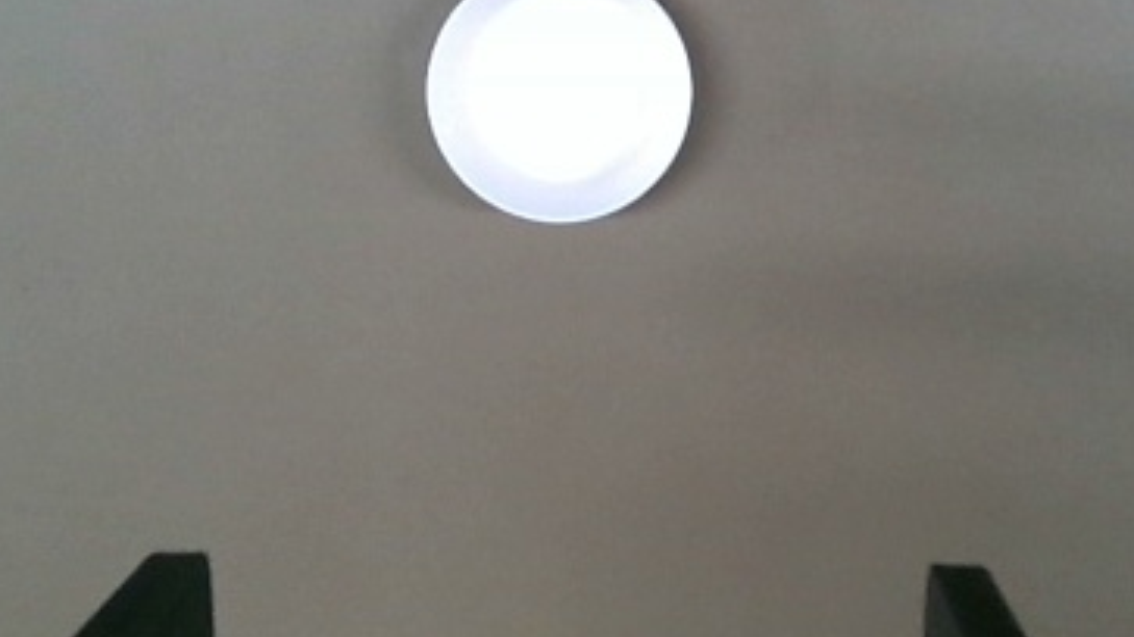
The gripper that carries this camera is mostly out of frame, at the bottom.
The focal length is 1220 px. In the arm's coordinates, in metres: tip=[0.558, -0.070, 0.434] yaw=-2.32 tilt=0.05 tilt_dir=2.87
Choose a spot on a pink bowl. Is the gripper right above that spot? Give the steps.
Pink bowl: pixel (560, 88)
Where the gripper would land: (604, 189)
Gap right in the image ≈ -0.020 m
Gap up in the image ≈ 0.047 m
Image right, in the arm's axes = (cos(yaw), sin(yaw)) = (cos(-2.32), sin(-2.32)) = (-0.681, -0.732)
Image up, in the arm's axes = (-sin(yaw), cos(yaw)) = (0.732, -0.681)
Move = gap right × image right + gap up × image up = -0.020 × (-0.681, -0.732) + 0.047 × (0.732, -0.681) = (0.048, -0.017) m
Goal = tip + move = (0.558, -0.070) + (0.048, -0.017) = (0.606, -0.087) m
Distance to move = √(0.048² + (-0.017)²) = 0.051 m
Lined up (within 0.02 m)? 0.051 ≥ 0.02, so no
